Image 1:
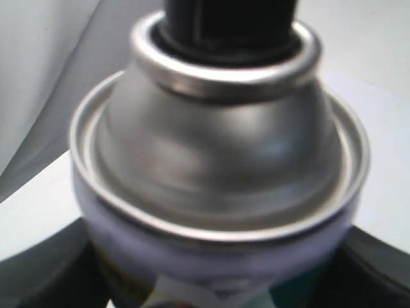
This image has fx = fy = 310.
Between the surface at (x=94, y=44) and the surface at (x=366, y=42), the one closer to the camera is the surface at (x=366, y=42).
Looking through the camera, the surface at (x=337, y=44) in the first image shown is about 0.48 m away.
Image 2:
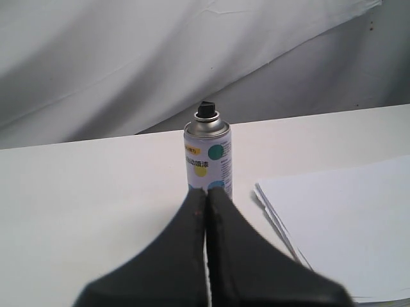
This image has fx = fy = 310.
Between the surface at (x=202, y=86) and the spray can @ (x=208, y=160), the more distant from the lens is the surface at (x=202, y=86).
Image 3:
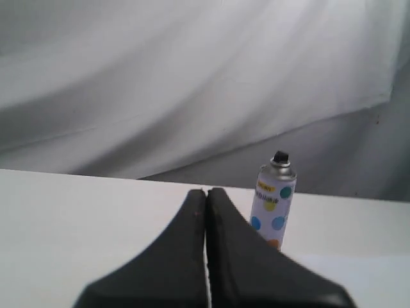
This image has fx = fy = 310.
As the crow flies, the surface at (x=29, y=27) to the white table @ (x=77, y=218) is 0.57 m.
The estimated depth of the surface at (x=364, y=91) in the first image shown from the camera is 0.42 m.
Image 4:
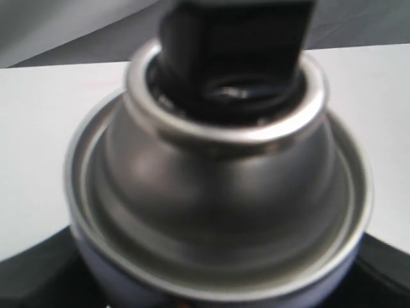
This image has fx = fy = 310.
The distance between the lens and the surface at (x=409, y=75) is 0.37 m.
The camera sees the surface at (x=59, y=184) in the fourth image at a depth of 0.25 m.
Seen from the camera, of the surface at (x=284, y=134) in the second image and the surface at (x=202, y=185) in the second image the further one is the surface at (x=284, y=134) in the second image.
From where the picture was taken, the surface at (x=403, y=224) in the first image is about 0.32 m away.
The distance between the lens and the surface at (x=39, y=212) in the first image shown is 0.51 m.
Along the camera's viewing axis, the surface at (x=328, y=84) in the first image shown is 0.44 m out.
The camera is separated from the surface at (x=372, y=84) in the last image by 0.36 m.
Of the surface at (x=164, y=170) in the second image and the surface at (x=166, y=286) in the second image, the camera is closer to the surface at (x=166, y=286) in the second image.
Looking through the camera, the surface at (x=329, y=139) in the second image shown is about 0.62 m away.
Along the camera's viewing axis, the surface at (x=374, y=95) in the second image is 1.07 m out.
